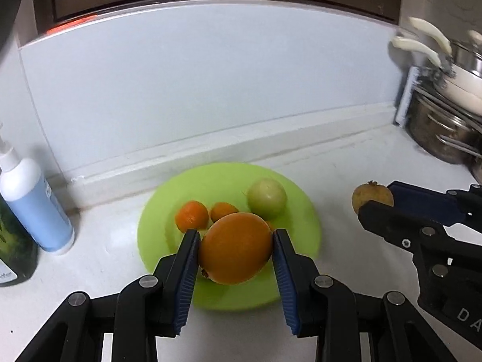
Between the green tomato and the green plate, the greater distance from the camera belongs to the green plate.
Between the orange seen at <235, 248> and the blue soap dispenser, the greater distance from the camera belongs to the blue soap dispenser.
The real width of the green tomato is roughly 1.9 inches.
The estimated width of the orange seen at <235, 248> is 1.4 inches.
